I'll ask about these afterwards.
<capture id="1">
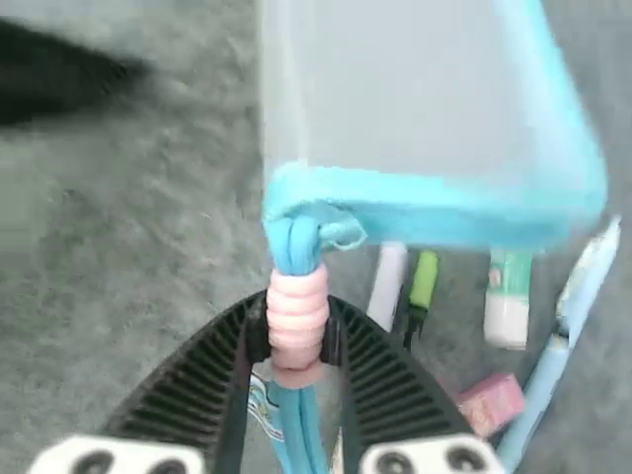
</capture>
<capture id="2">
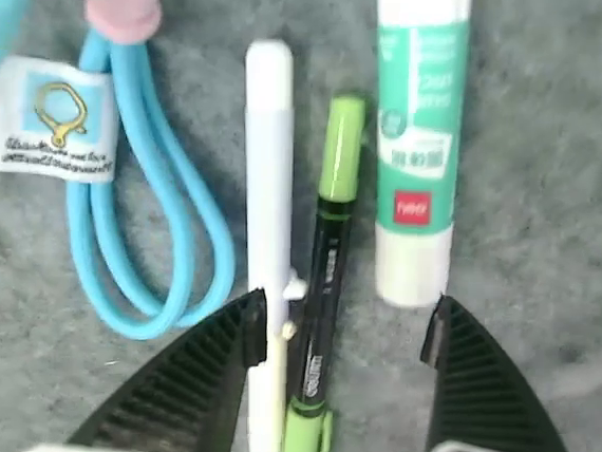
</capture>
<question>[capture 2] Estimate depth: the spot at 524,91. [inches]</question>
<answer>Approx. 4.7 in</answer>
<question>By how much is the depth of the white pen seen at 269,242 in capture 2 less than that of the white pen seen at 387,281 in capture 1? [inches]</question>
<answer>3.4 in</answer>
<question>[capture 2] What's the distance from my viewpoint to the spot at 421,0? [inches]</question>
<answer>Approx. 3.9 in</answer>
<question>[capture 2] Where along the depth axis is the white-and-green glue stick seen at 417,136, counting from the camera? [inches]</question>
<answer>Approx. 4.3 in</answer>
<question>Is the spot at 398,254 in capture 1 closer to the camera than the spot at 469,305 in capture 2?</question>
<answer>No</answer>
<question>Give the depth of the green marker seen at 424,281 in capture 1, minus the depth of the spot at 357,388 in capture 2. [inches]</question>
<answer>2.3 in</answer>
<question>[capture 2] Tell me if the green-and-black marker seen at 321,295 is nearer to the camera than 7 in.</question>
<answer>Yes</answer>
